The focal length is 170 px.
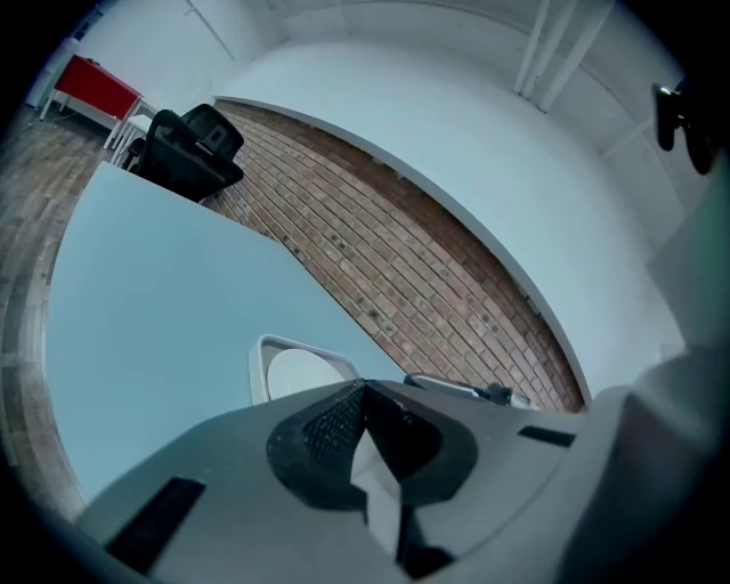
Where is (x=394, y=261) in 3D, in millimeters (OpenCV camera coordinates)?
(135, -151, 804)

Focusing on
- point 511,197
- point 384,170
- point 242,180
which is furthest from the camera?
point 242,180

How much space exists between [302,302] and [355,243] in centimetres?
44.9

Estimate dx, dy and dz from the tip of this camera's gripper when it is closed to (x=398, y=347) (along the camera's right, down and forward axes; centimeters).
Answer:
(14.7, 20.2, 67.5)

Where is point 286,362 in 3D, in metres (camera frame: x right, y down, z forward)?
(-0.116, 0.102, 0.231)

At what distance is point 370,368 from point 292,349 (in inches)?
12.26

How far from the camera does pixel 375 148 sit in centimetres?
72.4

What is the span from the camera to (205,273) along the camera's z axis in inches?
10.03

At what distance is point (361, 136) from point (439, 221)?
0.613 meters

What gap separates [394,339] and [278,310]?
1.851 feet

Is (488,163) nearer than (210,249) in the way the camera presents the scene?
No

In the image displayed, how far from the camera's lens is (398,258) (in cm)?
80.2

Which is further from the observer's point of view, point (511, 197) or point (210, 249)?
point (511, 197)

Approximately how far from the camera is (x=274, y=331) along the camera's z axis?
29.8cm

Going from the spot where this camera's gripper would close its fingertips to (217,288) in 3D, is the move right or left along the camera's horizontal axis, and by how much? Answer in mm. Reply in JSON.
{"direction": "left", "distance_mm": 279}

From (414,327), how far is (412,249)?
37.4 cm

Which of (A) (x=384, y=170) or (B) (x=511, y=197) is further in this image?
(A) (x=384, y=170)

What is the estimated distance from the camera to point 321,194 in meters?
0.880

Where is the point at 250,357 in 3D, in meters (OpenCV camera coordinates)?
(-0.162, 0.091, 0.208)

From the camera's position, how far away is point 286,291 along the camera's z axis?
19.02 inches

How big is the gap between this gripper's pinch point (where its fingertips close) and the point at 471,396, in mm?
163

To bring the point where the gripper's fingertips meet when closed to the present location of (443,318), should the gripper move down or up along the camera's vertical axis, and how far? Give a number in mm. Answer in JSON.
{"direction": "down", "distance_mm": 66}

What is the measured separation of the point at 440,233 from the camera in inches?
30.61

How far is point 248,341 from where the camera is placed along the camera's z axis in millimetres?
233

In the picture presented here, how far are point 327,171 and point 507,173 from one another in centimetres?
97.3

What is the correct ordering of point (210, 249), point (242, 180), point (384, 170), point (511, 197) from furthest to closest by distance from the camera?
point (242, 180), point (384, 170), point (511, 197), point (210, 249)

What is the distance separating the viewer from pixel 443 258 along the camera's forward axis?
77.2cm
